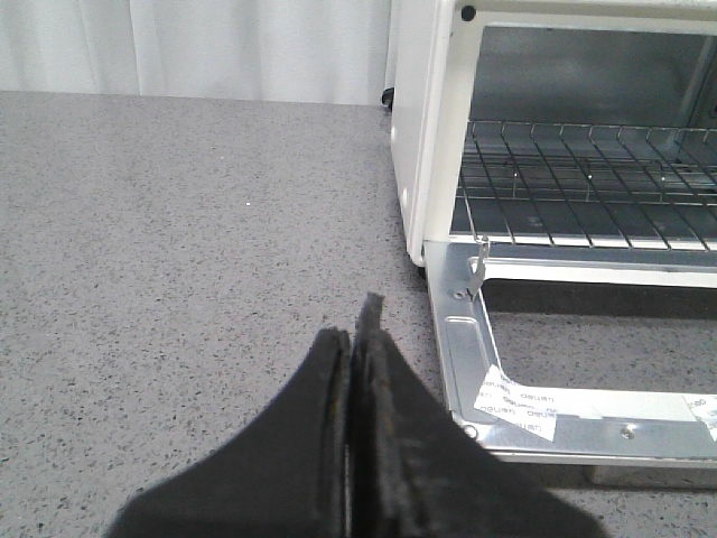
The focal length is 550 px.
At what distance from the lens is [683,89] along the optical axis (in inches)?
21.51

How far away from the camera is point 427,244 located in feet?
1.232

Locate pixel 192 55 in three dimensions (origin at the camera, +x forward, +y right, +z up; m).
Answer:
(0.690, -0.209, 0.236)

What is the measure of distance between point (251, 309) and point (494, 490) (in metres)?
0.324

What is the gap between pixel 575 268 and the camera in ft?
1.190

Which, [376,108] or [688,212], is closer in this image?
[688,212]

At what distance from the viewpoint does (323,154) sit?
59.1 cm

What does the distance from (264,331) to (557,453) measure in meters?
0.189

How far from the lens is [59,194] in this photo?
49.3cm

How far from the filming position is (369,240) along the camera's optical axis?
452 mm

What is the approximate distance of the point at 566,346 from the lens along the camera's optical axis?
356 millimetres

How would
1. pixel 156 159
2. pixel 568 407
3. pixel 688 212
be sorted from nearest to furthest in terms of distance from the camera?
pixel 568 407
pixel 688 212
pixel 156 159

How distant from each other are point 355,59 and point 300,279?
0.395 meters

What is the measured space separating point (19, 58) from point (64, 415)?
1.879 feet

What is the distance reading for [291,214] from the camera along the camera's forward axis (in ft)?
1.584

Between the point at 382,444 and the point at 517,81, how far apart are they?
53.3 cm

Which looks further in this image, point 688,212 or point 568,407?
point 688,212

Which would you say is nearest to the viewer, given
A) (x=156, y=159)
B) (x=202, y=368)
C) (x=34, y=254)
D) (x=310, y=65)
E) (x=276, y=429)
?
(x=276, y=429)

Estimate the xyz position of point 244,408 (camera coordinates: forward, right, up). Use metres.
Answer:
(0.305, -0.063, -0.091)

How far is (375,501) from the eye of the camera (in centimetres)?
7.3

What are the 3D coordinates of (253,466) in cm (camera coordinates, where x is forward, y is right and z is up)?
(6.6, -1.3, -2.6)

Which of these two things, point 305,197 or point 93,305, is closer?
point 93,305

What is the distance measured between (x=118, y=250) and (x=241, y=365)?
6.45 inches
